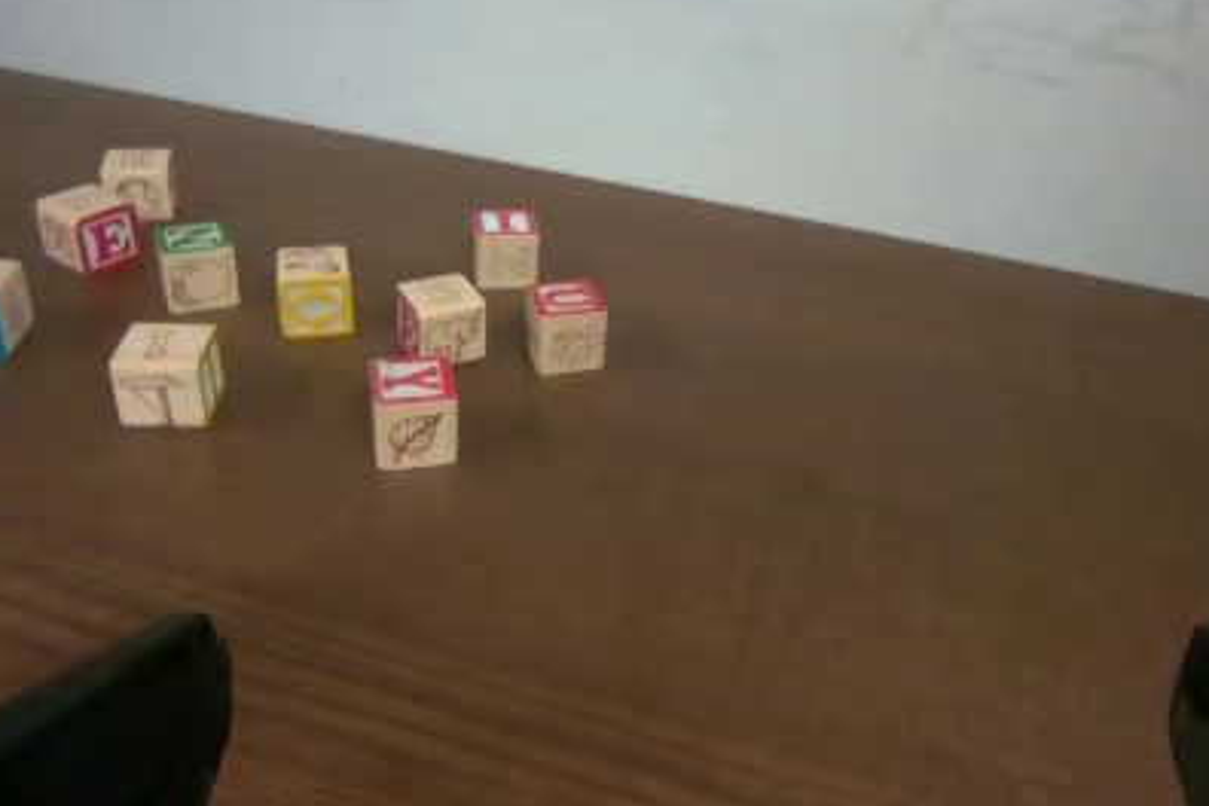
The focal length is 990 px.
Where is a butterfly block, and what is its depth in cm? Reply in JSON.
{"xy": [416, 395], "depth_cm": 36.9}
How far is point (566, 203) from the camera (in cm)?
60.9
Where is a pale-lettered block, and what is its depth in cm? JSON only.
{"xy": [166, 364], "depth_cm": 36.5}
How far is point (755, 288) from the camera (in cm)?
54.3
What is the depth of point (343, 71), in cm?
64.4
